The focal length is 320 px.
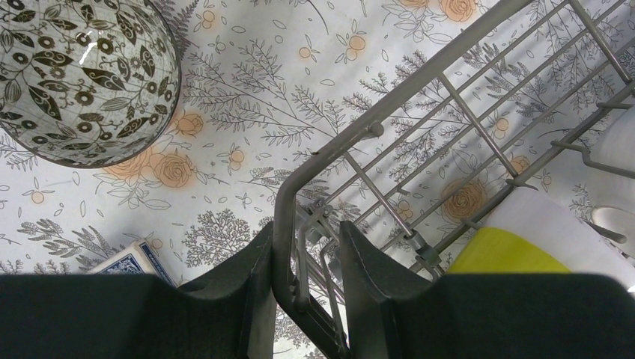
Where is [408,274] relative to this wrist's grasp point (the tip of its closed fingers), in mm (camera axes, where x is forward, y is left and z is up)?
(-66, -25, -5)

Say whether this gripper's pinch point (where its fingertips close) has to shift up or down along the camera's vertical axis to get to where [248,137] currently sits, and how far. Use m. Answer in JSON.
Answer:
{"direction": "up", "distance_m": 0.055}

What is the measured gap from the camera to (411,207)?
0.887 ft

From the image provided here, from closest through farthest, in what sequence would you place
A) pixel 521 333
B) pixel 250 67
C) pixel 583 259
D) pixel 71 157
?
pixel 521 333 < pixel 583 259 < pixel 71 157 < pixel 250 67

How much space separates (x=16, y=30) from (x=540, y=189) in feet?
1.31

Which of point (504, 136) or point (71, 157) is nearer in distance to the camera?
point (71, 157)

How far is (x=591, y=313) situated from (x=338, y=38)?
0.26m

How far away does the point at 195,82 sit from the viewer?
0.25 m

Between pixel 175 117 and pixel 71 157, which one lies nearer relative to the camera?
pixel 71 157

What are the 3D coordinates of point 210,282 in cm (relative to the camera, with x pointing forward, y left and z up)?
(7.6, 2.6, -2.4)

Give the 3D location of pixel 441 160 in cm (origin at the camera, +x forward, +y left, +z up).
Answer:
(26.8, -10.2, 1.9)

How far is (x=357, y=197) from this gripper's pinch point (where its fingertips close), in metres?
0.12

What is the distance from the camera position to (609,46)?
261mm

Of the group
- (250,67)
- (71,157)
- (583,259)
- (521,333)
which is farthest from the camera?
(250,67)

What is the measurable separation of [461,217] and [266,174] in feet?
0.55

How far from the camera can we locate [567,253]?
17.6cm

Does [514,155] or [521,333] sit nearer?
[521,333]

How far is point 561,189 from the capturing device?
27.5 cm

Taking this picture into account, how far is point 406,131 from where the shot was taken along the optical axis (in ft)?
0.87

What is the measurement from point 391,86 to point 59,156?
0.778 ft

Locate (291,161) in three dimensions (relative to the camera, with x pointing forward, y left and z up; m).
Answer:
(0.261, 0.022, 0.017)

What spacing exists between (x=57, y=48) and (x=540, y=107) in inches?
14.62

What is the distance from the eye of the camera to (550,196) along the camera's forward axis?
27.5 centimetres

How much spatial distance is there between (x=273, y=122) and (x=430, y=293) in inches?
9.15

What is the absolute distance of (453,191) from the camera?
0.27 metres

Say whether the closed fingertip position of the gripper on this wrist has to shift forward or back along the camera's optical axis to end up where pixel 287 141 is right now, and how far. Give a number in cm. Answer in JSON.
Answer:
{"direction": "forward", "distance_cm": 11.0}

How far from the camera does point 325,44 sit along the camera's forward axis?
0.25 m
